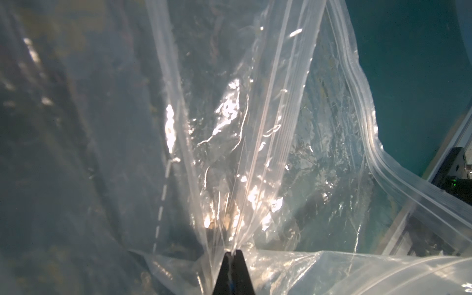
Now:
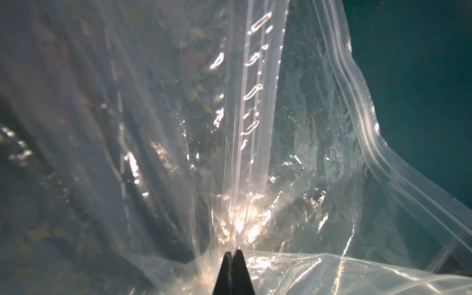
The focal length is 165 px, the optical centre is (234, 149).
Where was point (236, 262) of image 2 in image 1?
on the gripper
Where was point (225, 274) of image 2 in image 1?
on the gripper
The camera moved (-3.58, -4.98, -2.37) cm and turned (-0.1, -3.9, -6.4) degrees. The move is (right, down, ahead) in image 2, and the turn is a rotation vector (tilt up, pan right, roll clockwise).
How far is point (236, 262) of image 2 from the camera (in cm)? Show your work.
In image 1: it moves with the camera, so can't triangulate
Depth ≈ 8.0 cm
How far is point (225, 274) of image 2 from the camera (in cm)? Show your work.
In image 1: it moves with the camera, so can't triangulate
Depth ≈ 7.3 cm
